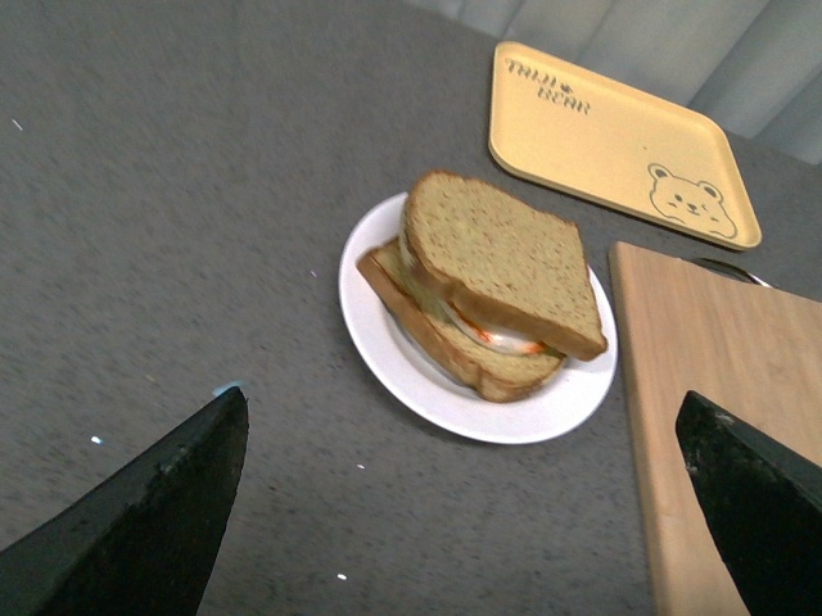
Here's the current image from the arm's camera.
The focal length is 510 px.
What is the lateral distance, with direction, from the gripper tips to the cutting board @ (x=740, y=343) in millimeters? A rough figure will do. Format: JSON Use signs: + is right.
Answer: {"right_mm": 264}
Gripper-to-plate @ (x=537, y=417) alignment offset, please. I need it in millimeters. A rough figure will do. Format: JSON Positive means right and down.
Answer: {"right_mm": 68, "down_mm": 143}
How far is the cutting board beyond where the jaws currently end, along the gripper axis in millimeters? A rough figure will do. Format: JSON
Answer: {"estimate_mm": 274}
If the hand keeps moving straight where it points, how far until the fingertips are level with the plate @ (x=537, y=417) in millimeters? A rough figure will do. Format: JSON
Answer: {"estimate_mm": 161}
